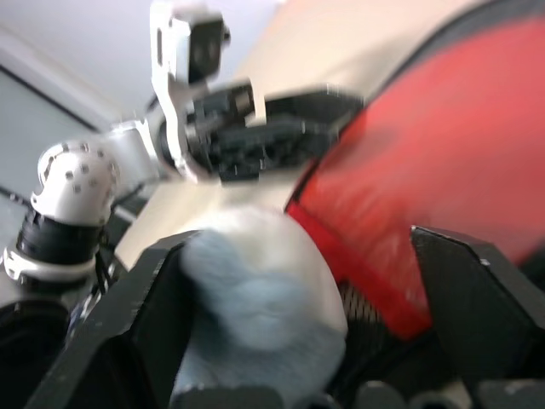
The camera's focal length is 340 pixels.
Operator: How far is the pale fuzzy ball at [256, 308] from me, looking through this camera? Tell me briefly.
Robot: 79 mm or so.
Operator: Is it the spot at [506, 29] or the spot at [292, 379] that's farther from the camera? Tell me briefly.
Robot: The spot at [506, 29], by depth.
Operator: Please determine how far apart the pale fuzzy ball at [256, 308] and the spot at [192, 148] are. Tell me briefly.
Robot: That's roughly 179 mm.
